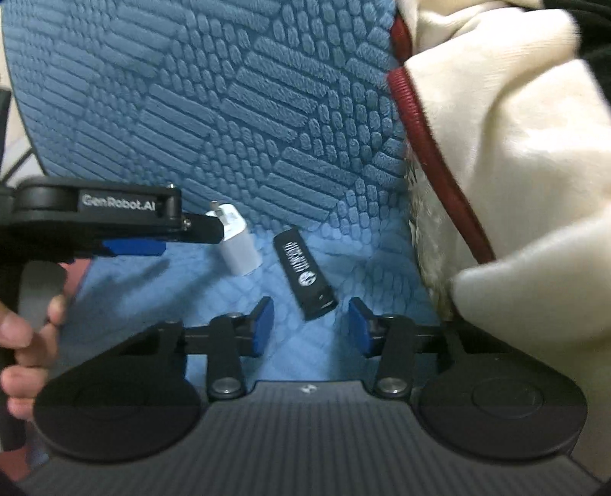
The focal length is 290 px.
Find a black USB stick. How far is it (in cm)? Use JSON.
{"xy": [312, 292], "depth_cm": 19.5}
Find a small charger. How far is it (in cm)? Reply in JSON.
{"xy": [238, 250], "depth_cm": 21.1}
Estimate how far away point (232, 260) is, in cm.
21.6
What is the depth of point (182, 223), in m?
0.140
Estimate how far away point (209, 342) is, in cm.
7.6
